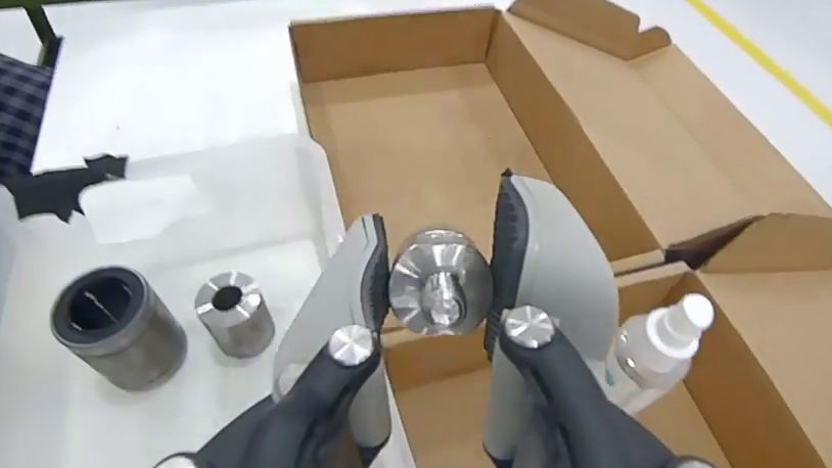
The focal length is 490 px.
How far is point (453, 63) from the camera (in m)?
0.54
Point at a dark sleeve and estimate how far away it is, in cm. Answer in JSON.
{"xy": [118, 326], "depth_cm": 26.1}
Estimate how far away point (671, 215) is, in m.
0.36
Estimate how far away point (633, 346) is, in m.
0.25
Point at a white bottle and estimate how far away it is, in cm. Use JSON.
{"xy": [653, 345], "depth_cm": 23.5}
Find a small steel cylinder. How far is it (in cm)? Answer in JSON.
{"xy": [234, 316], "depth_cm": 29.4}
